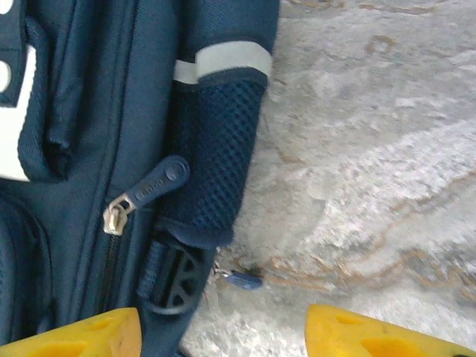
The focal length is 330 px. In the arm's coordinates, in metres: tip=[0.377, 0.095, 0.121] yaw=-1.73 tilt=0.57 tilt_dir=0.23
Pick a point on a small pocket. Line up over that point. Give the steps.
Small pocket: pixel (2, 278)
Spot straight below the gripper: (264, 272)
Offset right in the picture: about -0.096 m
Offset up in the picture: about 0.008 m
Picture right, in the arm's axes = (cos(yaw), sin(yaw)) = (cos(-1.73), sin(-1.73)) = (-0.159, -0.987)
Picture up, in the arm's axes = (-sin(yaw), cos(yaw)) = (0.987, -0.159)
Move = offset right * picture right + offset up * picture up = -0.096 * (-0.159, -0.987) + 0.008 * (0.987, -0.159) = (0.023, 0.093) m
New position = tip + move = (0.377, 0.095) + (0.023, 0.093) = (0.400, 0.188) m
Length of the move = sqrt(0.023^2 + 0.093^2) = 0.096 m
Lined up before moving (within 0.02 m)? 0.096 >= 0.02, so no
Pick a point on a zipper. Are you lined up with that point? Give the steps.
Zipper: pixel (170, 174)
Spot straight below the gripper: (264, 272)
Offset right in the picture: about -0.031 m
Offset up in the picture: about 0.050 m
Picture right, in the arm's axes = (cos(yaw), sin(yaw)) = (cos(-1.73), sin(-1.73)) = (-0.159, -0.987)
Picture up, in the arm's axes = (-sin(yaw), cos(yaw)) = (0.987, -0.159)
Move = offset right * picture right + offset up * picture up = -0.031 * (-0.159, -0.987) + 0.050 * (0.987, -0.159) = (0.054, 0.023) m
New position = tip + move = (0.377, 0.095) + (0.054, 0.023) = (0.431, 0.118) m
Length of the move = sqrt(0.054^2 + 0.023^2) = 0.059 m
Lined up (within 0.02 m)? 0.059 >= 0.02, so no
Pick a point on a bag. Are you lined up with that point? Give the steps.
Bag: pixel (105, 115)
Spot straight below the gripper: (264, 272)
Offset right in the picture: about -0.058 m
Offset up in the picture: about 0.076 m
Picture right, in the arm's axes = (cos(yaw), sin(yaw)) = (cos(-1.73), sin(-1.73)) = (-0.159, -0.987)
Picture up, in the arm's axes = (-sin(yaw), cos(yaw)) = (0.987, -0.159)
Move = offset right * picture right + offset up * picture up = -0.058 * (-0.159, -0.987) + 0.076 * (0.987, -0.159) = (0.084, 0.045) m
New position = tip + move = (0.377, 0.095) + (0.084, 0.045) = (0.461, 0.140) m
Length of the move = sqrt(0.084^2 + 0.045^2) = 0.095 m
Lined up (within 0.02 m)? 0.095 >= 0.02, so no
